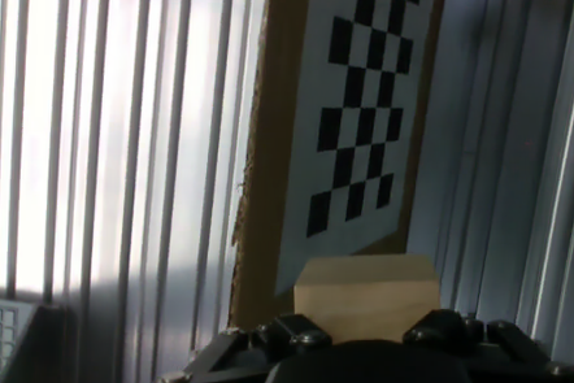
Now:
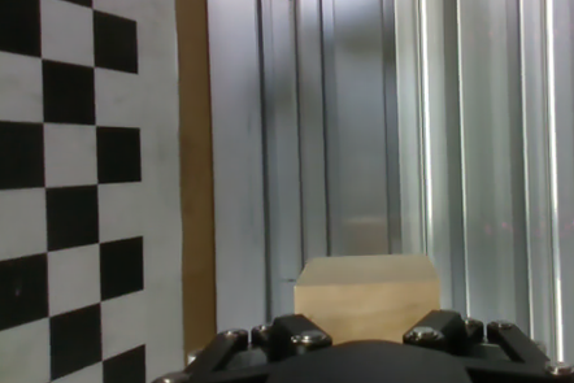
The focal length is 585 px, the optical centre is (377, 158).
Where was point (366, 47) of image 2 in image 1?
[553, 6]
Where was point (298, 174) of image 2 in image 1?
[489, 84]
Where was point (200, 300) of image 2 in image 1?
[414, 155]
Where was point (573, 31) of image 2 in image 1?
out of view
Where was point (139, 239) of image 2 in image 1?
[402, 109]
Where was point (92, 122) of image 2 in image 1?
[400, 34]
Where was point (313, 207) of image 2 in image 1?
[494, 108]
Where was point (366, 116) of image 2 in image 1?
[543, 53]
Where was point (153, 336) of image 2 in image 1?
[397, 170]
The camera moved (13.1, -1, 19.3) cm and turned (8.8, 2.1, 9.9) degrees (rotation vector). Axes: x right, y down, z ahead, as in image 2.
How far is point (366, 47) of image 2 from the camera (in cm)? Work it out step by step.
Match in image 1: (553, 6)
Lens distortion: small
Corrected for the turn = (553, 6) rotated by (-8.8, -2.1, -9.9) degrees = (505, 75)
Parallax in x = 505 − 366 = 139 px
Pixels from centre = 505 − 377 = 128 px
Depth = (focal length × move right − pixels from centre × move ahead) ÷ parallax = (585 × 13.1 − 128 × 19.3) ÷ 139 = (7663.5 − 2470.4) ÷ 139 = 5193.1 ÷ 139 = 37.4 cm
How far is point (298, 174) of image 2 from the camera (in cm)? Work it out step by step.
Match in image 1: (489, 84)
Lens distortion: small
Corrected for the turn = (489, 84) rotated by (-8.8, -2.1, -9.9) degrees = (460, 158)
Parallax in x = 460 − 298 = 162 px
Pixels from centre = 460 − 377 = 83 px
Depth = (focal length × move right − pixels from centre × move ahead) ÷ parallax = (585 × 13.1 − 83 × 19.3) ÷ 162 = (7663.5 − 1601.9) ÷ 162 = 6061.6 ÷ 162 = 37.4 cm
